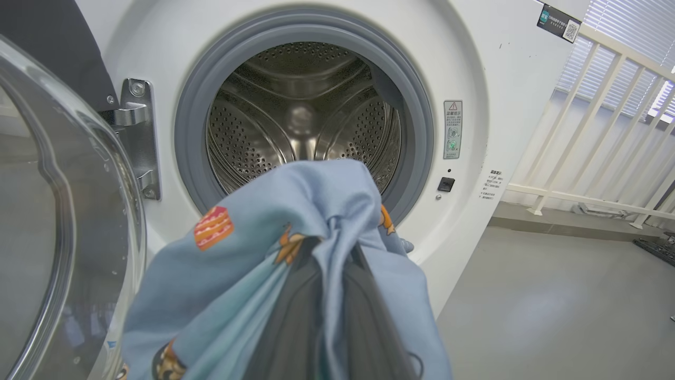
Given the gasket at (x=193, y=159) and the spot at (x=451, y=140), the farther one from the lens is the spot at (x=451, y=140).
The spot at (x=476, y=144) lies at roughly 34.3 cm from the camera.
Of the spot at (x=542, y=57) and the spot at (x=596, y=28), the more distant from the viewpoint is the spot at (x=596, y=28).
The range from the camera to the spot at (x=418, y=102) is 30.9 cm.
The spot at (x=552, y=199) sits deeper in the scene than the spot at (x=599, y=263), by 22.1 cm.
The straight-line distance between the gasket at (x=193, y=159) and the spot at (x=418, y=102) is 27.3 cm.
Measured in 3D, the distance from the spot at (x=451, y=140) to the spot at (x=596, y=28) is 115.2 cm.
